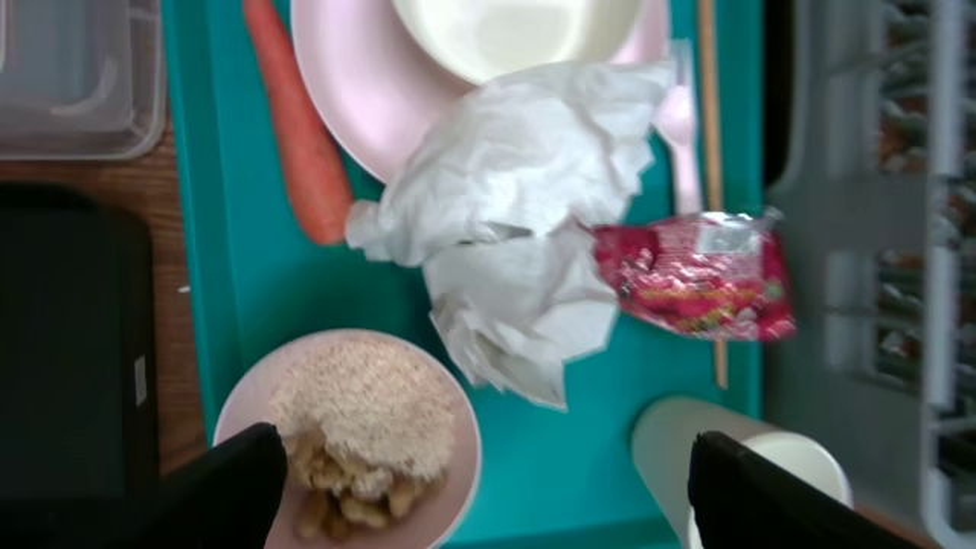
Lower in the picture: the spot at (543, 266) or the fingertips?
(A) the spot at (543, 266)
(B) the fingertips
B
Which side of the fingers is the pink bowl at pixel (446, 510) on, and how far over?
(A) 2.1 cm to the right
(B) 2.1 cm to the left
B
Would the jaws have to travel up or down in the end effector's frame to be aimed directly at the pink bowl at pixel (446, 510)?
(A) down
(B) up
A
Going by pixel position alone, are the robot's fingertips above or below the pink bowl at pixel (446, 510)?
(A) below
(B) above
B
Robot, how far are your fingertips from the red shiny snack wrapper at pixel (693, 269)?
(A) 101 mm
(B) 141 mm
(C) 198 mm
C
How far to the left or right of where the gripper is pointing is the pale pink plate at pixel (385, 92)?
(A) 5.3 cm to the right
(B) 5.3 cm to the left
B
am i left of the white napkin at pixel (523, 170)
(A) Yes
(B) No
A
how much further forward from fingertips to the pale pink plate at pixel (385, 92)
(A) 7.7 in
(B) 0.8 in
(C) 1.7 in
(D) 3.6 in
A
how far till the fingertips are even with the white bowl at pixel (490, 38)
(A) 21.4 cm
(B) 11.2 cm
A
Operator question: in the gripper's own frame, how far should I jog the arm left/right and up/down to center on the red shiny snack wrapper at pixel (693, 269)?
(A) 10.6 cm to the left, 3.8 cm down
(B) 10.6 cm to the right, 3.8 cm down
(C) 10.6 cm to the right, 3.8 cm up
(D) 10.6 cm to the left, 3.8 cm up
B
